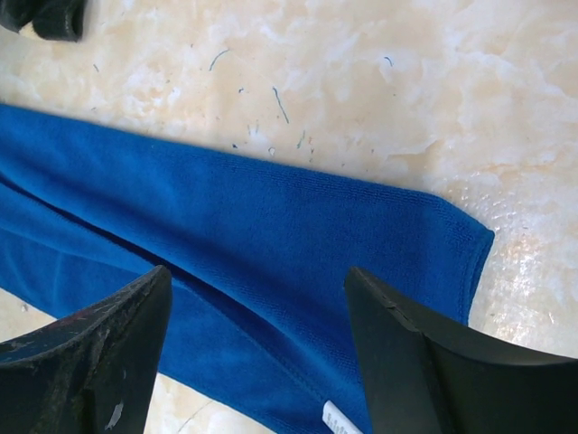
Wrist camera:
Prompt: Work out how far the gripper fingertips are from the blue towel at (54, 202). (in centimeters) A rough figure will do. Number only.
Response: 22

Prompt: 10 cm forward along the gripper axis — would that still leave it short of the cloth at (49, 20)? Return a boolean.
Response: True

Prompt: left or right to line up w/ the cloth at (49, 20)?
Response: left

